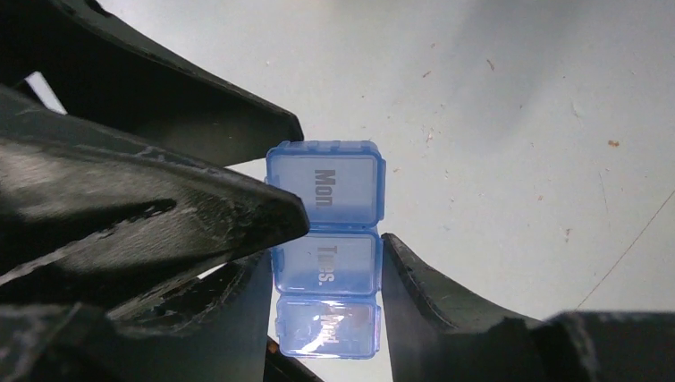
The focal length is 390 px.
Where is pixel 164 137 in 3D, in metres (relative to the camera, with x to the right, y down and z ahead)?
(-0.064, -0.020, 0.141)

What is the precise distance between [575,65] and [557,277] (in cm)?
12.3

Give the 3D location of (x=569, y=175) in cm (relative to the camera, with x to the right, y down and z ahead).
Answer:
(13.4, -0.9, 22.4)

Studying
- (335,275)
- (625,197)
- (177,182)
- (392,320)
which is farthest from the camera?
(625,197)

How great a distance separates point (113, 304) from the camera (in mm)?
101

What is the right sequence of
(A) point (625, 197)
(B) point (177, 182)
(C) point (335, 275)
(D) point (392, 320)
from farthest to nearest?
(A) point (625, 197) → (C) point (335, 275) → (D) point (392, 320) → (B) point (177, 182)

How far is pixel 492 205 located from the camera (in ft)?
0.780

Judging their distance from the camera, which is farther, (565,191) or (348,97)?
(348,97)

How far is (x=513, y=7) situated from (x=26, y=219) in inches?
9.81

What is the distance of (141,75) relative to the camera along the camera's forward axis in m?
0.126

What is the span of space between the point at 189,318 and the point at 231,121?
8.6cm

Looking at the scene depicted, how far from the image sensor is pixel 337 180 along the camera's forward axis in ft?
0.421

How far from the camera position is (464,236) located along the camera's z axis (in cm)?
24.4

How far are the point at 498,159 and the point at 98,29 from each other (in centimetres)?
21.0

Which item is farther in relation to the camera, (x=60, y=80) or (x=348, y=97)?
(x=348, y=97)

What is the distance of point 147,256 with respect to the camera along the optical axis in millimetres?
101

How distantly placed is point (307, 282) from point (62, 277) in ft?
0.247

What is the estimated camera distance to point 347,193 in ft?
0.424

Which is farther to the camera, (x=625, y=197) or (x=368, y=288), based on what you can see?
(x=625, y=197)

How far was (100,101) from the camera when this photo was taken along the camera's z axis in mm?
130

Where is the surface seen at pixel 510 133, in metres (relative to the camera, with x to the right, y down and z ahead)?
(0.103, -0.034, 0.231)

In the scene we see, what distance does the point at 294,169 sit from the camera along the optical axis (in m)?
0.129

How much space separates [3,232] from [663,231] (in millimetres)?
289
